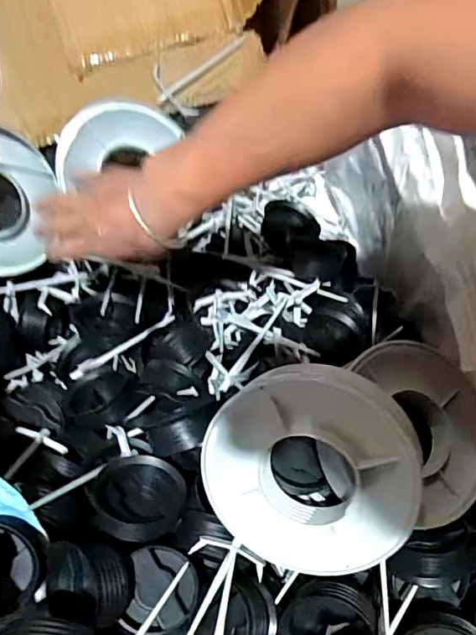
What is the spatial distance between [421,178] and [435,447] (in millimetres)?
286

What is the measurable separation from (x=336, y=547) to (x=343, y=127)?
28.5 centimetres

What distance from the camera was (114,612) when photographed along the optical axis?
351 millimetres

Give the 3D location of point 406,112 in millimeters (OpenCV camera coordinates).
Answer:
(107, -120, 331)

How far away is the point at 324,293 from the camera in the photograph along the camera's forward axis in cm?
59.9

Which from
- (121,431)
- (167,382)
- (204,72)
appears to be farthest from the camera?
(204,72)

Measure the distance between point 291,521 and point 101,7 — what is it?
0.623 meters

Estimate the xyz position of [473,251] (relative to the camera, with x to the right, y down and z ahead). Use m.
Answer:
(0.226, -0.059, 0.472)

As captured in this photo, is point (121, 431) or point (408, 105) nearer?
point (408, 105)

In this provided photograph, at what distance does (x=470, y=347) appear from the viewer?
435mm

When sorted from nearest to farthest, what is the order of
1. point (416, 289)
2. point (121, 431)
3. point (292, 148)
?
1. point (292, 148)
2. point (121, 431)
3. point (416, 289)

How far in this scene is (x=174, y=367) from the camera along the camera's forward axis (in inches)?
20.87

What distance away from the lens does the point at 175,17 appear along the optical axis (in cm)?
71.2

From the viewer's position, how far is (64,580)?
1.222 feet

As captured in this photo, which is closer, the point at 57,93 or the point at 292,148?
the point at 292,148

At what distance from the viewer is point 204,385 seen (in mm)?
534

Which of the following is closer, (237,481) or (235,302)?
(237,481)

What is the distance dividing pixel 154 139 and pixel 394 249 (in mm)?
311

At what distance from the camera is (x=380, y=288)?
675 mm

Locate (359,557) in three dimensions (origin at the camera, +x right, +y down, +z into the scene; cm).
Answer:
(8.9, 17.5, 32.3)

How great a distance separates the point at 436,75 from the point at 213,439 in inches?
10.24

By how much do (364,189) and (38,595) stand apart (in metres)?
0.586

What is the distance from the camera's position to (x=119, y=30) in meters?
0.693
